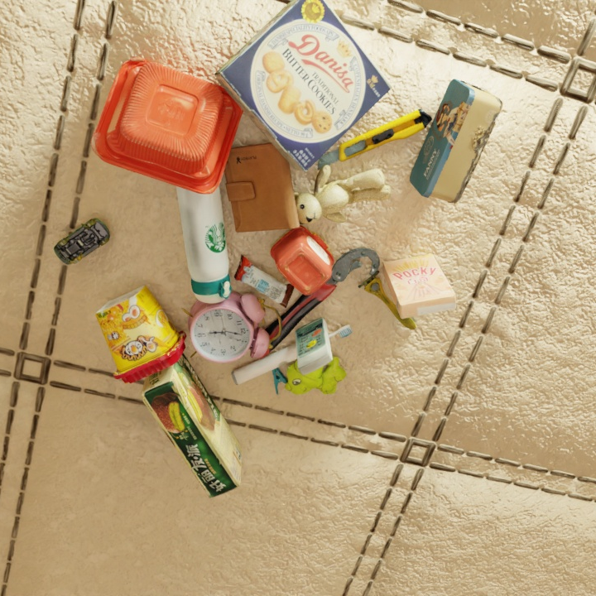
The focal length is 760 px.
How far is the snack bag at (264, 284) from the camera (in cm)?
122.1
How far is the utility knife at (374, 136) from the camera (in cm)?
115.3
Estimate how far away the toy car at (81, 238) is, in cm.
117.9
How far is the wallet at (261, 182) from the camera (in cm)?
114.6
